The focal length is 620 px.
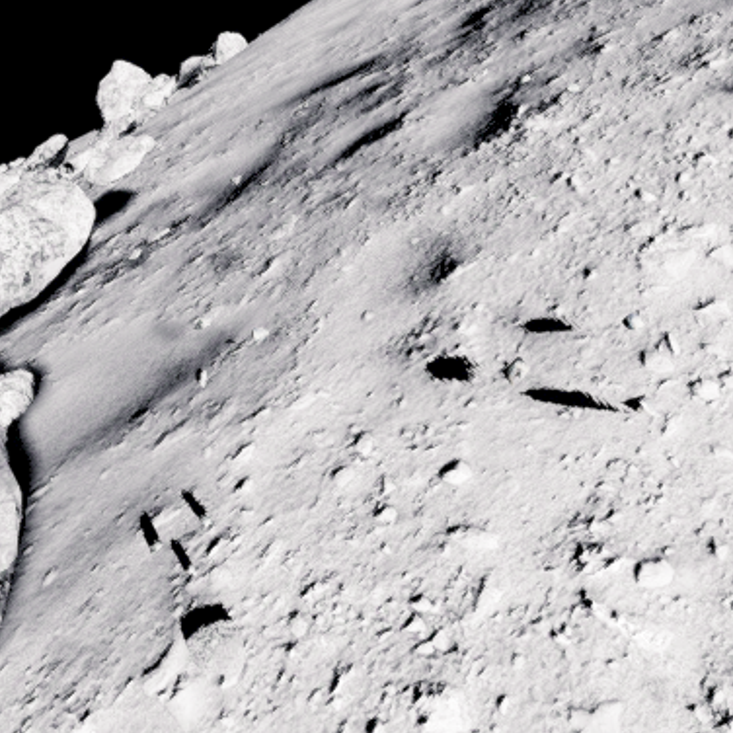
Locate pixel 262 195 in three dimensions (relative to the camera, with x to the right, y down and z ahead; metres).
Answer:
(-0.73, -1.21, 4.21)

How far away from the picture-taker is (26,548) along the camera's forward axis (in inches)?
87.2

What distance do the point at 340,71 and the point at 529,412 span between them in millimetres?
5123

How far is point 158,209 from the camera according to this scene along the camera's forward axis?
4.94m

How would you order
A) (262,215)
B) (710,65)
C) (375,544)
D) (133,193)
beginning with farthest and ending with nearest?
(133,193), (262,215), (710,65), (375,544)

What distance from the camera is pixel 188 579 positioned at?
176 cm

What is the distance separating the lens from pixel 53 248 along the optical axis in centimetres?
365

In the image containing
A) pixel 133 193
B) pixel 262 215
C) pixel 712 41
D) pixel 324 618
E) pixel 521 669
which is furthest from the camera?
pixel 133 193

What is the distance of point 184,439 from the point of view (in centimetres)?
231

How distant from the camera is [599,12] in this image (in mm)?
4059

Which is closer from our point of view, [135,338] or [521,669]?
[521,669]

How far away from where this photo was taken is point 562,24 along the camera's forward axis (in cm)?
421

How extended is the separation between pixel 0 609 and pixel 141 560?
398 mm

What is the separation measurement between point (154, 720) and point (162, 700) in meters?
0.04

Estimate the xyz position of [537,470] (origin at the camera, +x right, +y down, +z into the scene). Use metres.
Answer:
(0.43, 0.25, 1.66)

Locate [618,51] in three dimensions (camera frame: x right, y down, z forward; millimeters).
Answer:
(1437, -1796, 3356)

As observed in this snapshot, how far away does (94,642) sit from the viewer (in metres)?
1.73

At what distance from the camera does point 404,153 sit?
356 centimetres

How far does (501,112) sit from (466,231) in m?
1.28

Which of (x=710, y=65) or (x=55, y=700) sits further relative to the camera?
(x=710, y=65)

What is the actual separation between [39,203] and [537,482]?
11.2ft

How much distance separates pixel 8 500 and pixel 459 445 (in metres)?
1.48

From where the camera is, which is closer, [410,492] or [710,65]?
[410,492]
